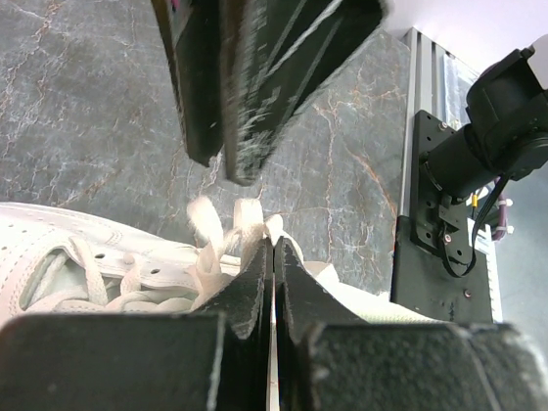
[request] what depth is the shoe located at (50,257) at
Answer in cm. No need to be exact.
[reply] ~16 centimeters.
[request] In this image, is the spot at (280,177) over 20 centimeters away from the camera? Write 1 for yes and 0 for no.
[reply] 1
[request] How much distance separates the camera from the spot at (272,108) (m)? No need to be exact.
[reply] ~0.13 meters.
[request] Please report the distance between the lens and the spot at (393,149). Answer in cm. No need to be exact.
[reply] ~43 centimeters.
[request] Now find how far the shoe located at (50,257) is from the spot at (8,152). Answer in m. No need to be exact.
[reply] ~0.12 meters.
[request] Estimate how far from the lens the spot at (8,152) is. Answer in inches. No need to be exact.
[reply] ~9 inches.
